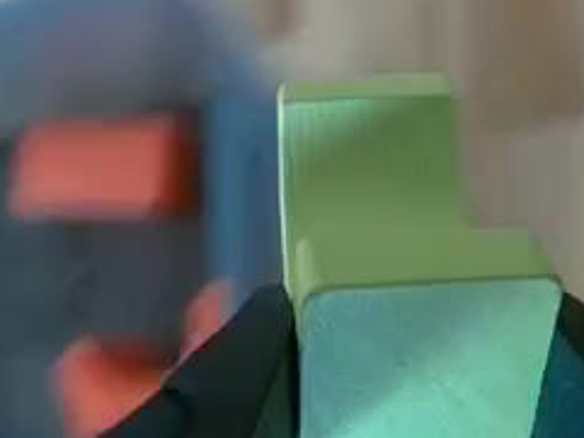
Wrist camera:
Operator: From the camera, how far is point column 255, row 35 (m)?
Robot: 0.275
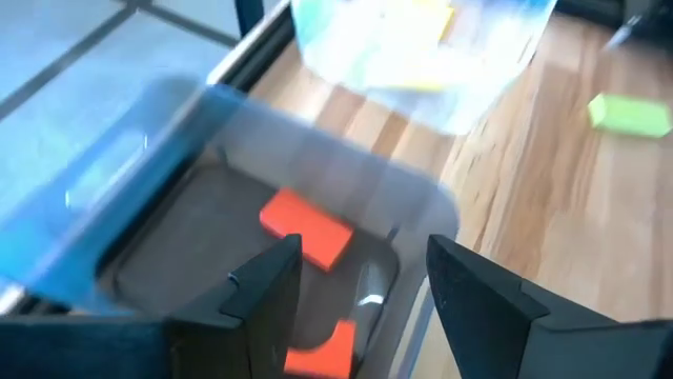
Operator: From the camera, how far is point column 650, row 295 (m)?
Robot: 0.245
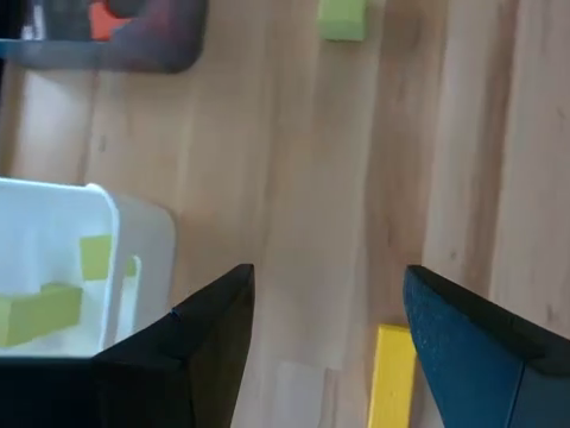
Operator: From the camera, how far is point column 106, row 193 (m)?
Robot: 0.219
